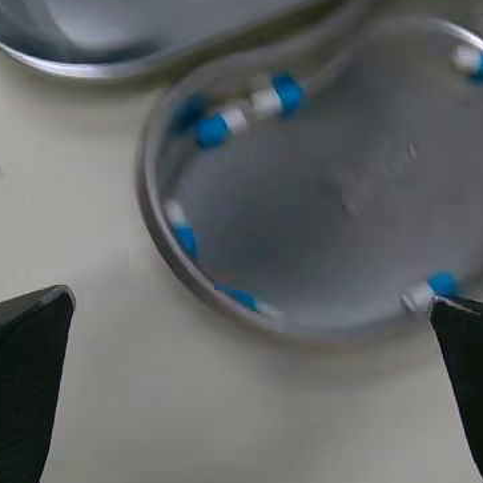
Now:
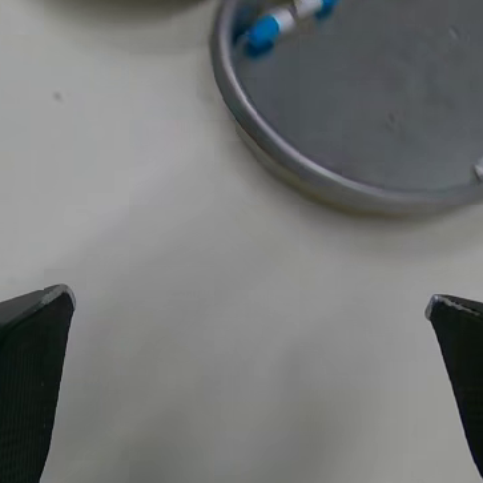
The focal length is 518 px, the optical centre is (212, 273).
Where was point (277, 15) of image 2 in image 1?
[227, 115]
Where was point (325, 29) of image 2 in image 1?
[280, 132]
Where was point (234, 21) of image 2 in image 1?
[172, 122]
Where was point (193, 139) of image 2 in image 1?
[121, 231]
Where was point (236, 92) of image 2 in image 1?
[158, 197]
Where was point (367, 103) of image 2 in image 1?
[309, 212]
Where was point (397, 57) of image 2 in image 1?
[352, 167]
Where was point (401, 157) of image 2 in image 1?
[332, 274]
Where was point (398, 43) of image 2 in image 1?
[357, 152]
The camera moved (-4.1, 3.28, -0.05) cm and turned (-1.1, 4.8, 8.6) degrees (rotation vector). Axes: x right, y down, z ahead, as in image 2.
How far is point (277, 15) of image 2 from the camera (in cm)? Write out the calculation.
Same point in image 1: (227, 115)
Lens distortion: small
With the camera's turn undone = (227, 115) rotated by (1.1, -4.8, -8.6) degrees = (159, 106)
Parallax in x = 159 - 277 = -118 px
Pixels from centre = 159 - 212 = -53 px
Depth = (focal length · move right - pixels from centre · move ahead) / parallax = (518 · (-4.1) - (-53) · (-0.05)) / (-118) = (-2123.8 - 2.65) / (-118) = -2126.45 / (-118) = 18.0 cm
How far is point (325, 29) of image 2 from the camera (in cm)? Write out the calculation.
Same point in image 1: (280, 132)
Lens distortion: small
With the camera's turn undone = (280, 132) rotated by (1.1, -4.8, -8.6) degrees = (214, 117)
Parallax in x = 214 - 325 = -111 px
Pixels from centre = 214 - 212 = 2 px
Depth = (focal length · move right - pixels from centre · move ahead) / parallax = (518 · (-4.1) - 2 · (-0.05)) / (-111) = (-2123.8 - (-0.1)) / (-111) = -2123.7 / (-111) = 19.1 cm
